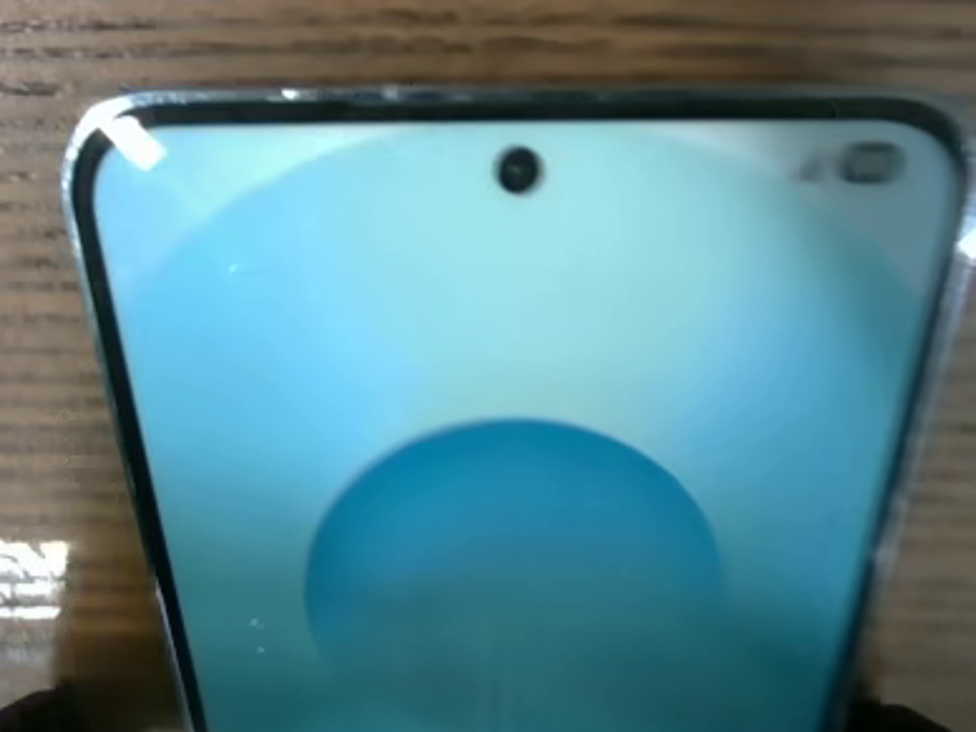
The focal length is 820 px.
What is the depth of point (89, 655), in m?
0.09
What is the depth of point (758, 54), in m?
0.07
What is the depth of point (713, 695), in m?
0.09
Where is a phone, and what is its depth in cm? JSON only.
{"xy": [519, 330], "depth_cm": 6.8}
